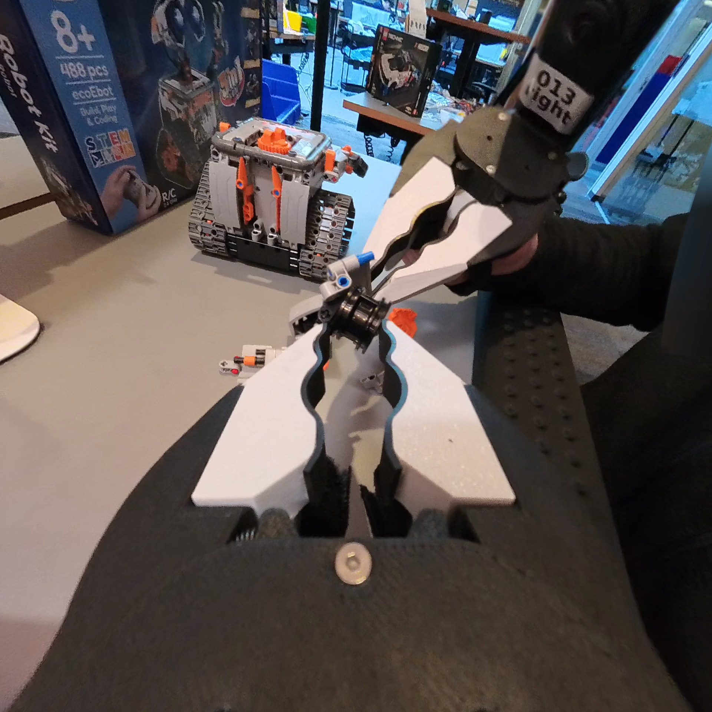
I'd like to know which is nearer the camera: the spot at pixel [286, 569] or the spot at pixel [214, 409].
The spot at pixel [286, 569]
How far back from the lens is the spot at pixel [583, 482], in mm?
~213 mm
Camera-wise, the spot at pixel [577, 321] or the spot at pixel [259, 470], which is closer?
The spot at pixel [259, 470]
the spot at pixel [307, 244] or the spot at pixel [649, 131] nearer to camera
The spot at pixel [307, 244]
